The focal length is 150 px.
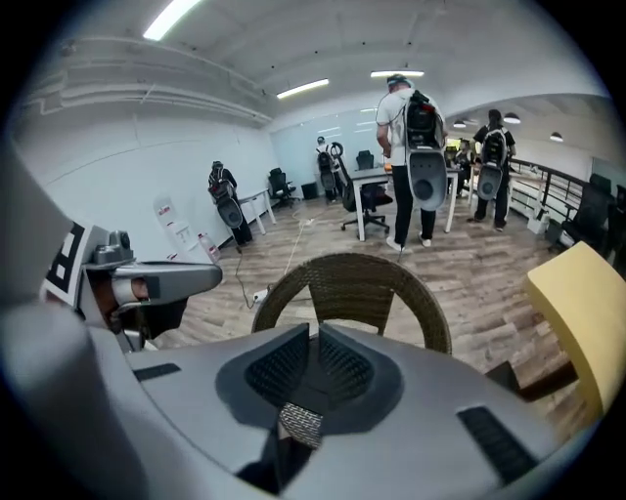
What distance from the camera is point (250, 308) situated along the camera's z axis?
124.7cm

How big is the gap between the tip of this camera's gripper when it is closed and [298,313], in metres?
1.115

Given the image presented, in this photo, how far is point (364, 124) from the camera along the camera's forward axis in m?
3.477

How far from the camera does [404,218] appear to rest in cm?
126.4

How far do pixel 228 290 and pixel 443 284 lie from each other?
2.143 metres

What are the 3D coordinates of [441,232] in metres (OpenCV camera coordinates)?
(1.599, -0.236, 1.558)

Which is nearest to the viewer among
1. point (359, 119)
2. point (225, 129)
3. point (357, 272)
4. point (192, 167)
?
point (357, 272)

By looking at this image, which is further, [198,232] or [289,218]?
[289,218]

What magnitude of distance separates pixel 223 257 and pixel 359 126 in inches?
195.07

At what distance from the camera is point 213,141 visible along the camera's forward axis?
233.2cm

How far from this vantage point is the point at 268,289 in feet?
4.622

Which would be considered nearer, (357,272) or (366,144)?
(357,272)

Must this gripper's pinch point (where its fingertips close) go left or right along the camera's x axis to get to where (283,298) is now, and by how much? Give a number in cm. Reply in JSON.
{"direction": "left", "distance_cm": 10.9}

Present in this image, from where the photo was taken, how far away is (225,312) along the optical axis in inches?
49.28

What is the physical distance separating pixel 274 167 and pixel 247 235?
10.453ft

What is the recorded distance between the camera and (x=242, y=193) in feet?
10.628

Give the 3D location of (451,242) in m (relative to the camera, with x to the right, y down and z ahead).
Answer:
(1.564, -0.099, 1.366)

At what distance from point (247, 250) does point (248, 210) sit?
160.3cm

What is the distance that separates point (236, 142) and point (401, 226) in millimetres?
4129

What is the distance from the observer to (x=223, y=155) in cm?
264.2

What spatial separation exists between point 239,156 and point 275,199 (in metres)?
1.727

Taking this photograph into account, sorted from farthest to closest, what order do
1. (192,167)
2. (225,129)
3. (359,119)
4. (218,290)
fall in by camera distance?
(359,119) > (225,129) > (192,167) > (218,290)

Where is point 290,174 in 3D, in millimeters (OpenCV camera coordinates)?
(-888, -2617, 4631)

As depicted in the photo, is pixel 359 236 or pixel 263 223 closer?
pixel 359 236

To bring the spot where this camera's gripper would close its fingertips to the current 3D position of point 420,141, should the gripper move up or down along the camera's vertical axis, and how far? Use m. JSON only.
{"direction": "up", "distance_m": 0.931}

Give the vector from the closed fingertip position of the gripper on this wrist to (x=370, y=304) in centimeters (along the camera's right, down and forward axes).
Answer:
(18.2, 12.2, 34.9)

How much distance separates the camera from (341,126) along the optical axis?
362.1 centimetres
